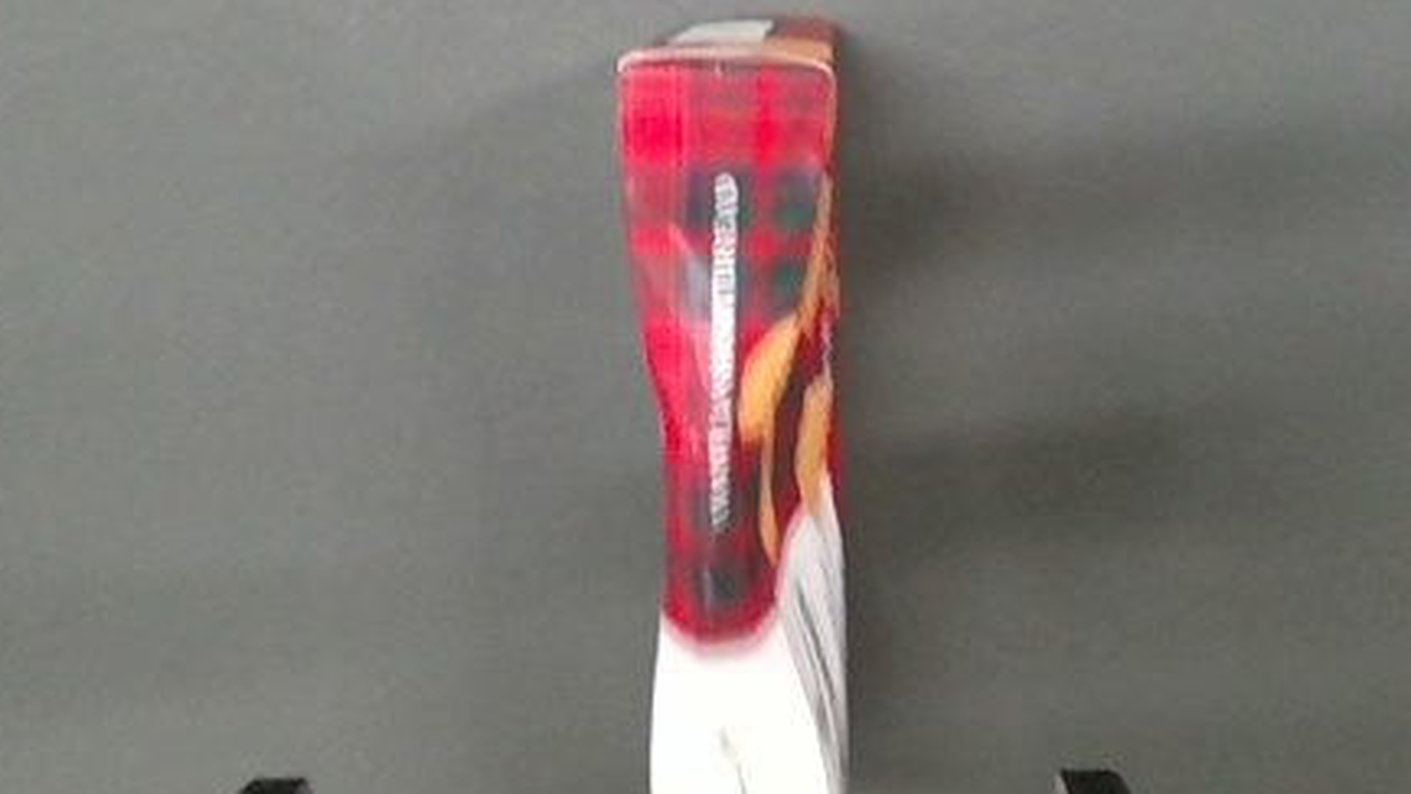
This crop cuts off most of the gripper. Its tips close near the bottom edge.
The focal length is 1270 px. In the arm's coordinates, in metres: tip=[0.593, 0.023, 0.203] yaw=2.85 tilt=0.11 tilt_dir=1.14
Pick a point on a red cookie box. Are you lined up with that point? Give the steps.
Red cookie box: at (746, 491)
Going straight down, the gripper lands at: (713, 508)
Gap right in the image ~ 0.006 m
Gap up in the image ~ 0.003 m
Image right, in the arm's axes = (cos(yaw), sin(yaw)) = (cos(2.85), sin(2.85)) = (-0.958, 0.287)
Image up, in the arm's axes = (-sin(yaw), cos(yaw)) = (-0.287, -0.958)
Move = gap right * image right + gap up * image up = 0.006 * (-0.958, 0.287) + 0.003 * (-0.287, -0.958) = (-0.007, -0.001) m
Target = tip + move = (0.593, 0.023) + (-0.007, -0.001) = (0.586, 0.022) m
Length of the move = sqrt((-0.007)**2 + (-0.001)**2) = 0.007 m
Lined up (within 0.02 m)? 0.007 < 0.02, so yes
